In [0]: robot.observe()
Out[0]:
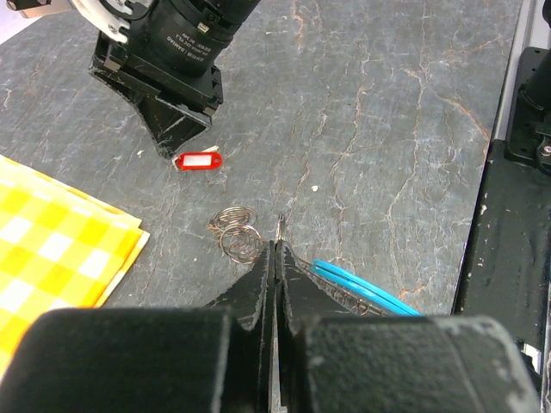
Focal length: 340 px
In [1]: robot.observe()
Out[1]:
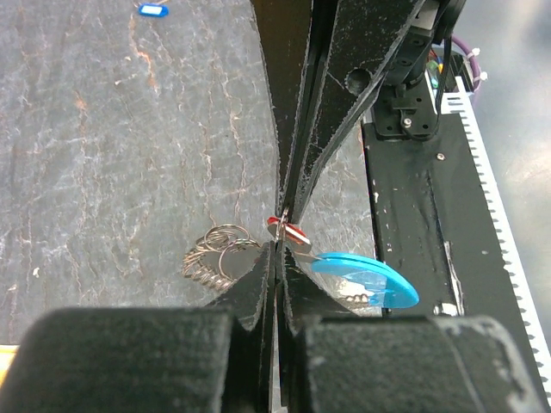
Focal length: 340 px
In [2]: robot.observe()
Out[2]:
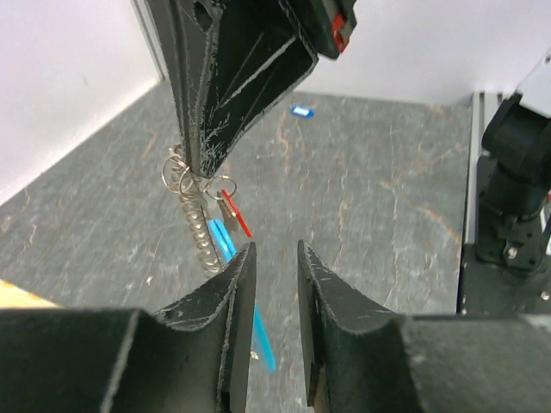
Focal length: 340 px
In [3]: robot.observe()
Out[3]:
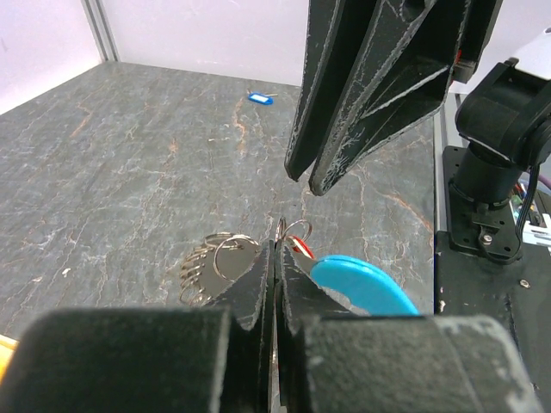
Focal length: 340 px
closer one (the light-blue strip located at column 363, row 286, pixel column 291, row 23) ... The light-blue strip located at column 363, row 286.
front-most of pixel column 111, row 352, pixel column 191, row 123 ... Pixel column 111, row 352.
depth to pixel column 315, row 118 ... 15.1 centimetres.
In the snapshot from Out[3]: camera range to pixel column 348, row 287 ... 15.9 centimetres.
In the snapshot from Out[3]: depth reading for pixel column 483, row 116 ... 32.8 centimetres.
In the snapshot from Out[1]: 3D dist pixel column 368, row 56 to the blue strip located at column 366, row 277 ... 11.2 centimetres.
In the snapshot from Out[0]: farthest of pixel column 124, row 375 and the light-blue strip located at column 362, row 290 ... The light-blue strip located at column 362, row 290.
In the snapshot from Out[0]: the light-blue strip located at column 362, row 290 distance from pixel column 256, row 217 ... 12.0 centimetres.
